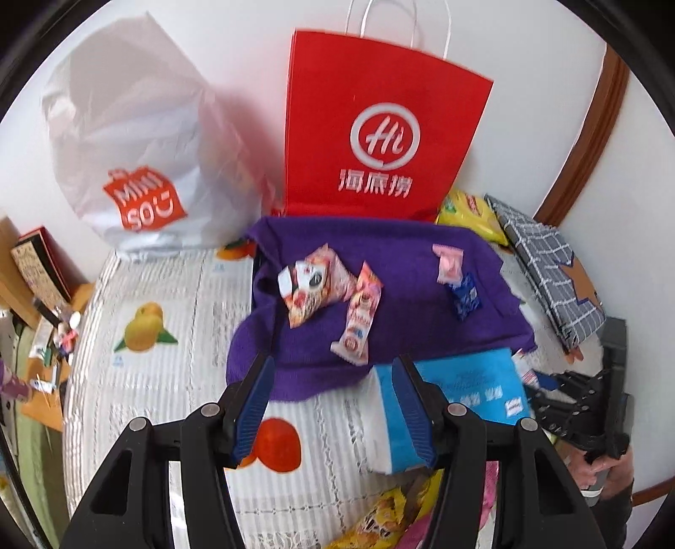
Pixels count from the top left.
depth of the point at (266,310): 0.237 metres
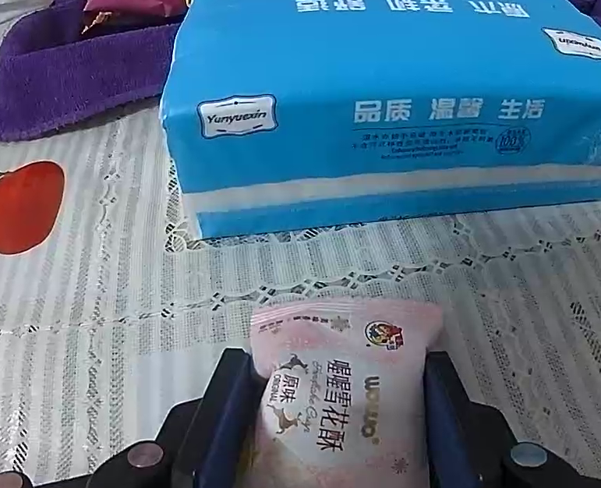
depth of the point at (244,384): 0.105 metres
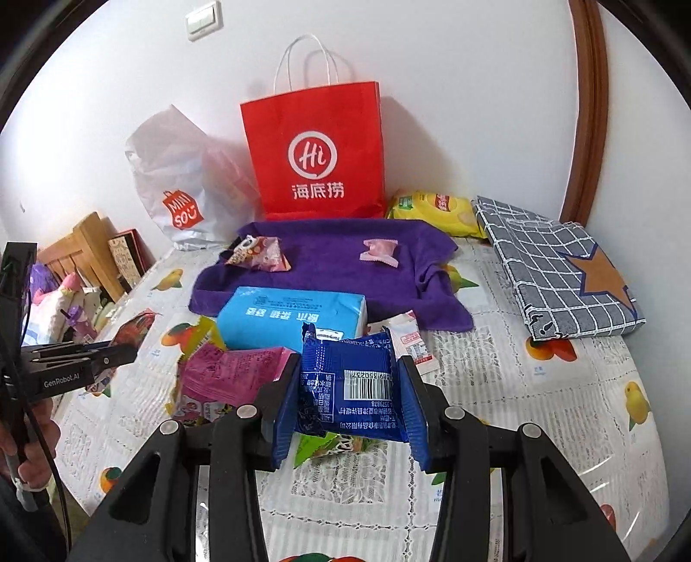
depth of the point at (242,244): 0.381 metres
